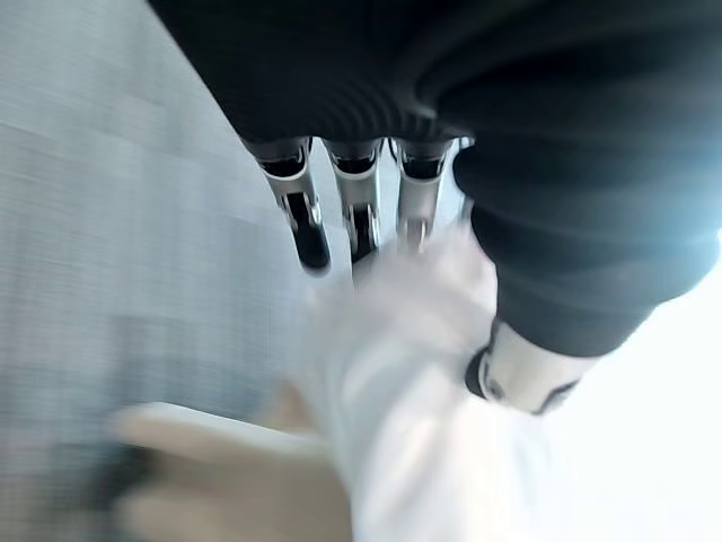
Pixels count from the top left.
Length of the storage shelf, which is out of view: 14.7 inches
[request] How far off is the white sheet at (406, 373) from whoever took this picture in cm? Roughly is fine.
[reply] approx. 18 cm
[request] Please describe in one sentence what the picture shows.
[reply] The picture shows a black robotic hand with silver finger segments reaching towards a blurred white item, with a beige object and a grey surface also in view.
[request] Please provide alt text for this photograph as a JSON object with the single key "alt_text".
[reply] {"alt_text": "Blurred view of a black and silver robotic hand over a white, fabric-like item, with a beige object at the lower left."}
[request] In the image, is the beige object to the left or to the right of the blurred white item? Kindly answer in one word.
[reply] Left
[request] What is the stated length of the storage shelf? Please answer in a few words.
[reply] 14.7 inches
